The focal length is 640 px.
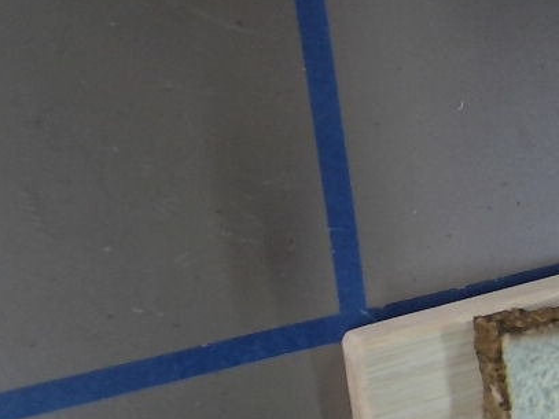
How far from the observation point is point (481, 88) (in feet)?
0.72

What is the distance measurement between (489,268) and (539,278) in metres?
0.02

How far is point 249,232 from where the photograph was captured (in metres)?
0.21

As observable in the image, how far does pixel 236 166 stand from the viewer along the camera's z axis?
20.6cm

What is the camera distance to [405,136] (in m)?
0.22

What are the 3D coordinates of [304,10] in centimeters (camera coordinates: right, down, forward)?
(0.8, -6.3, 20.5)

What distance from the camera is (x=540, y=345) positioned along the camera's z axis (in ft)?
0.67

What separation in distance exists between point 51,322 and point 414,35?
148 millimetres

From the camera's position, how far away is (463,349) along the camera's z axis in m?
0.21

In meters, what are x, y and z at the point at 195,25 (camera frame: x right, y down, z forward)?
(-0.025, -0.056, 0.199)

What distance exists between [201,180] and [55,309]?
59mm

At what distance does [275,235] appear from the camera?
0.691 ft

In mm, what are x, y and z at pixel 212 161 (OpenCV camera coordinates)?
(-21, -15, 204)

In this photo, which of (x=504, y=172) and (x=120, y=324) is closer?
(x=120, y=324)

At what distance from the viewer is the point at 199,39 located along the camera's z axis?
0.654 ft

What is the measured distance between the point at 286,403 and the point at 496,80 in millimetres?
134

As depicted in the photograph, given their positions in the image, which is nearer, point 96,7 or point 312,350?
point 96,7

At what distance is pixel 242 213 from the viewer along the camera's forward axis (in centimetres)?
20.8

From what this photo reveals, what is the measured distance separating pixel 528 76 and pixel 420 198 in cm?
5.9
